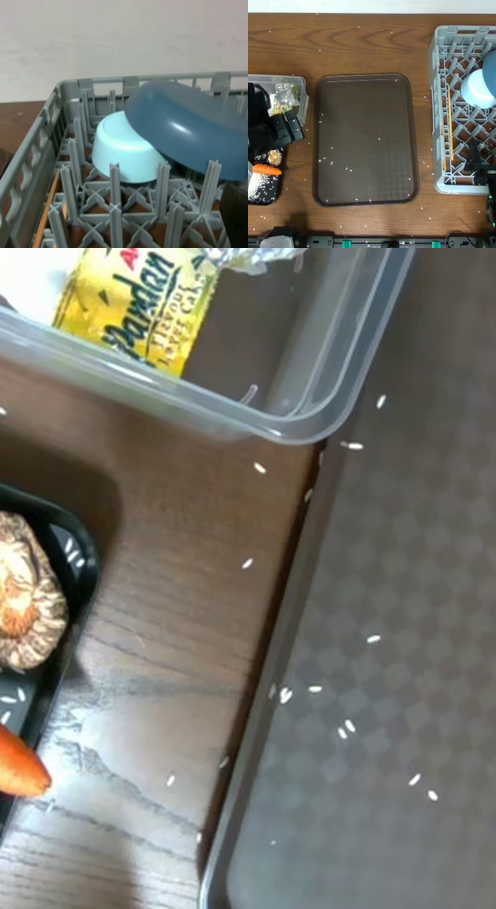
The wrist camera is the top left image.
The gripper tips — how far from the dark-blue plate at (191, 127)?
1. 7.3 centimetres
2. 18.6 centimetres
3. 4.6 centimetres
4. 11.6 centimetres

2

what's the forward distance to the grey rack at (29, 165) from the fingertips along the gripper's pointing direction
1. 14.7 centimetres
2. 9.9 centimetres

1

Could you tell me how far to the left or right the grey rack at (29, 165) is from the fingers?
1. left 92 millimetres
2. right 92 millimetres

1

